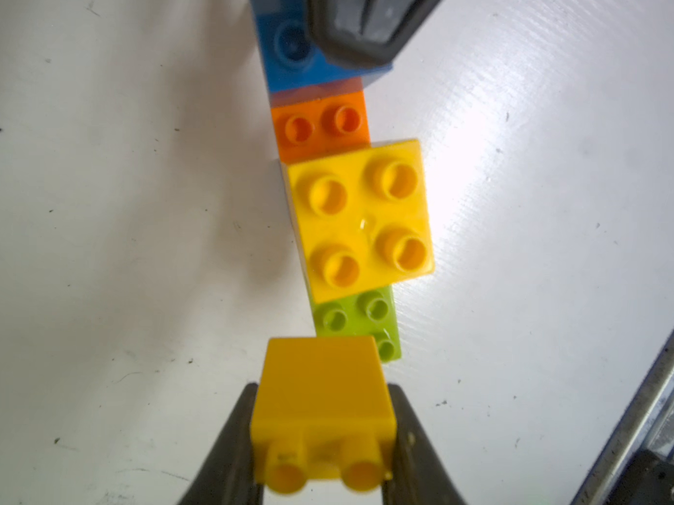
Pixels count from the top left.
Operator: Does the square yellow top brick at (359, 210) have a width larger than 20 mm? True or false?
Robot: True.
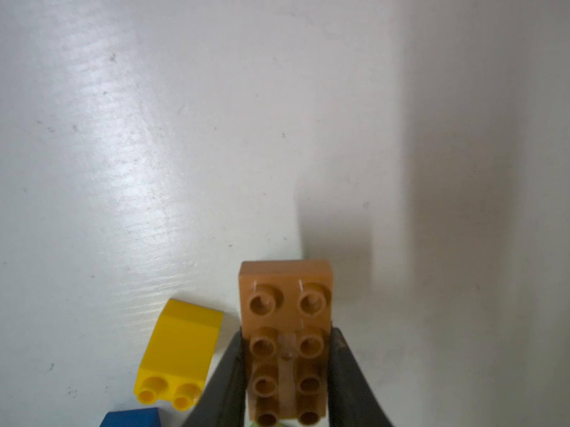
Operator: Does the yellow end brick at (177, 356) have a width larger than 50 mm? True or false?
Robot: False.
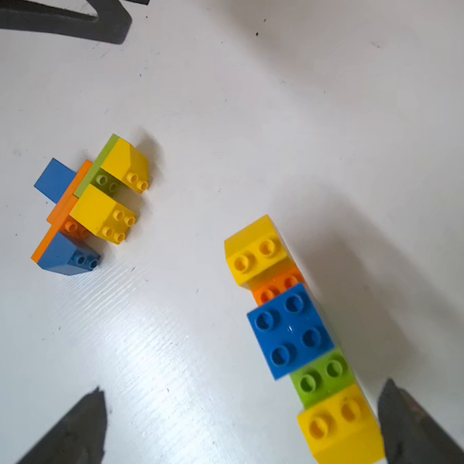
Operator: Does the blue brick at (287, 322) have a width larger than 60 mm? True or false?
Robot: False.
